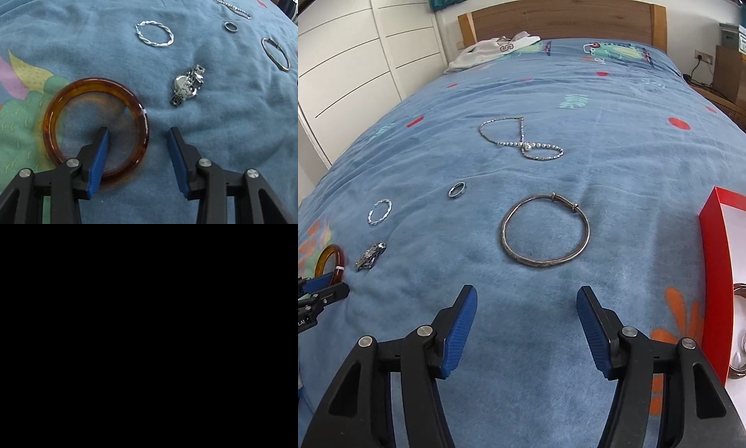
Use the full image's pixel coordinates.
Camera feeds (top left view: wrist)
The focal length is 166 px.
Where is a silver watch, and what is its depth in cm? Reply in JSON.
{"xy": [186, 85], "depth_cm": 14.1}
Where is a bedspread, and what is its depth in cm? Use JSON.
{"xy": [87, 13], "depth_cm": 16.9}
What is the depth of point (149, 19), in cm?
17.9
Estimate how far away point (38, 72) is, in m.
0.122
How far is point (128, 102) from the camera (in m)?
0.118
